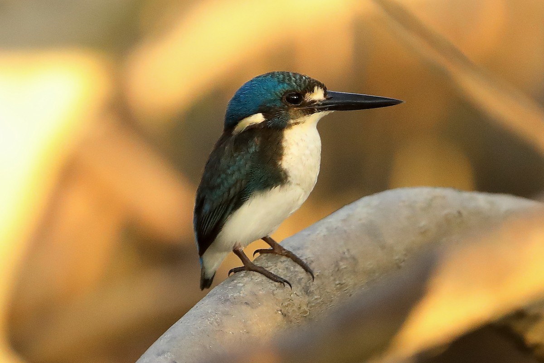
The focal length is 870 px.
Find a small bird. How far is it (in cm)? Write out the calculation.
Position in the image: (264, 166)
Endpoints: (201, 289), (312, 78)
Apparent size = √((312 - 201)² + (289 - 78)²) = 238 px
True size ≈ 8.6 cm
Depth = focal length × true size / apparent size = 870 × 8.6 / 238 = 31.4 cm
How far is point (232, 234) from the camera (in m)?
0.33
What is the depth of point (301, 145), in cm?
31.0
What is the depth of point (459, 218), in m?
0.38
